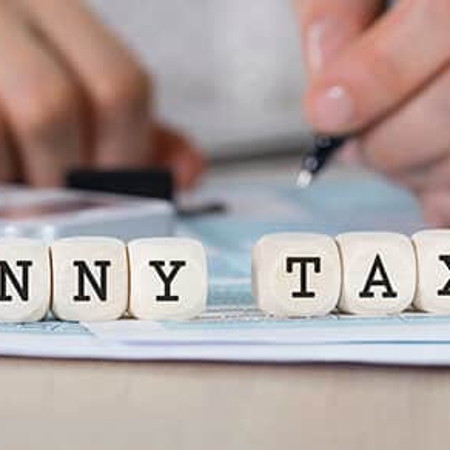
The camera is separated from the pen at pixel (318, 157) by 432 millimeters.
